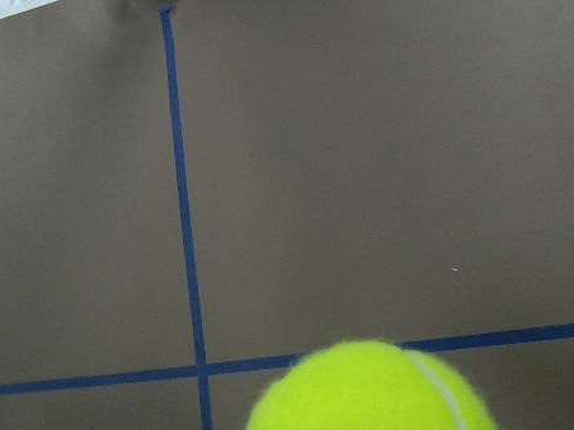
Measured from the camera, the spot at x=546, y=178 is 45.3cm away.
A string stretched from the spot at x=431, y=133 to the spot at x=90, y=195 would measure 34.2cm.
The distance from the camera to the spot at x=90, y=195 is 60.2cm.
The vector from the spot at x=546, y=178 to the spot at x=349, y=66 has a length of 19.4cm.
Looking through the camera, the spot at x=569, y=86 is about 45.2cm away.
